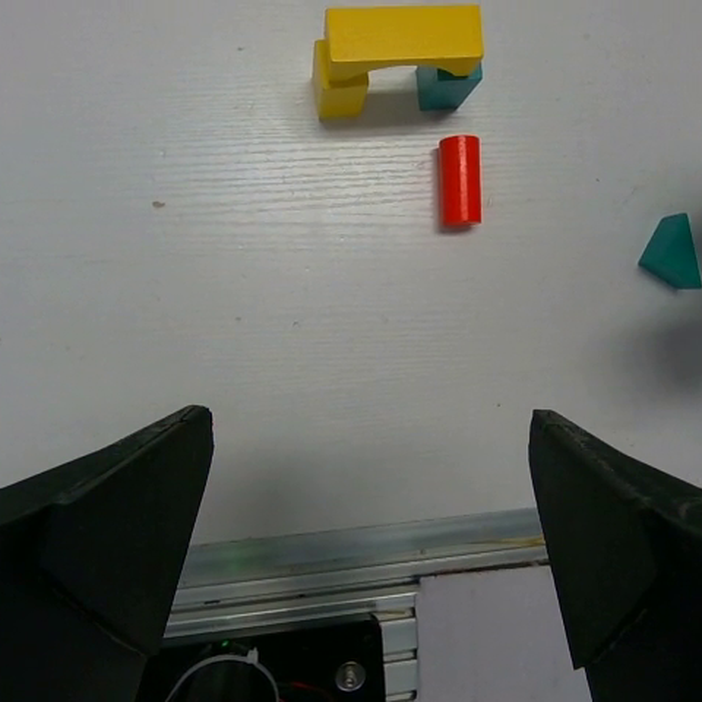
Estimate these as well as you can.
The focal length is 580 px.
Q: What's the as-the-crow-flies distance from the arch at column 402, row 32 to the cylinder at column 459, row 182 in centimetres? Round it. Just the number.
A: 9
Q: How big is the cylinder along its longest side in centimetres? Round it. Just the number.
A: 5
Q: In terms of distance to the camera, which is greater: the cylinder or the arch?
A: cylinder
